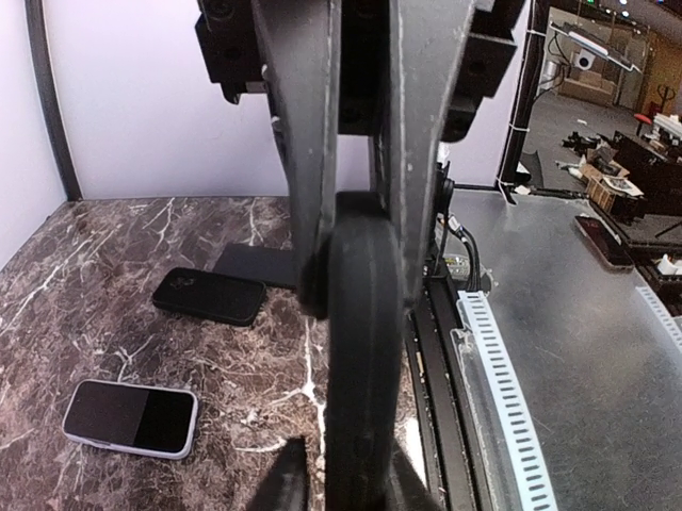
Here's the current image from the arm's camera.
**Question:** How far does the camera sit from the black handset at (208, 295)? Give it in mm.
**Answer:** 466 millimeters

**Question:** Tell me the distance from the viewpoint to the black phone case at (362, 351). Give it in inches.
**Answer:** 2.2 inches

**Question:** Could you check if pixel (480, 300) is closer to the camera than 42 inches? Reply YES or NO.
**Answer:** YES

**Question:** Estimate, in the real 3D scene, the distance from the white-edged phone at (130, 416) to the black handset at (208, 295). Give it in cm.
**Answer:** 19.6 centimeters

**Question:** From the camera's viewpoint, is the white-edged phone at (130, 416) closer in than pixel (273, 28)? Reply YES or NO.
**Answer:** NO

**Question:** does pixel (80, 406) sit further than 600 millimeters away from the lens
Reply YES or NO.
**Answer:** NO

